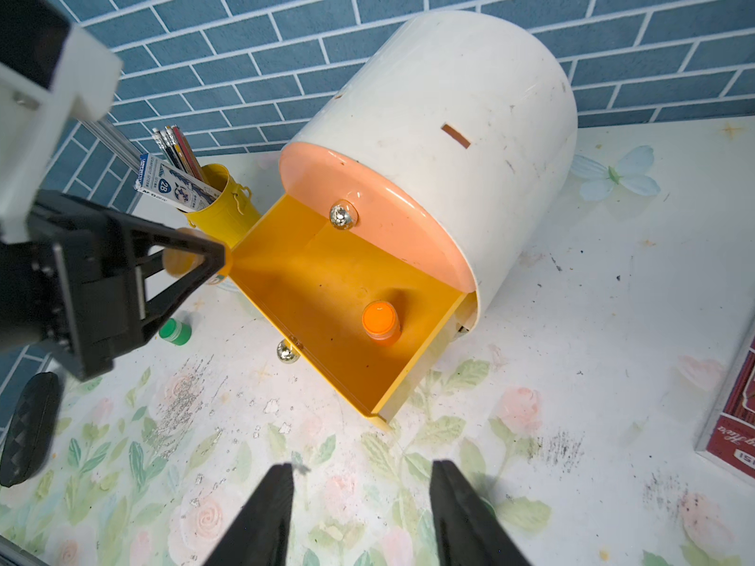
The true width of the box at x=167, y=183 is 48 mm.
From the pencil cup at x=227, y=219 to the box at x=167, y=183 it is 89 mm.
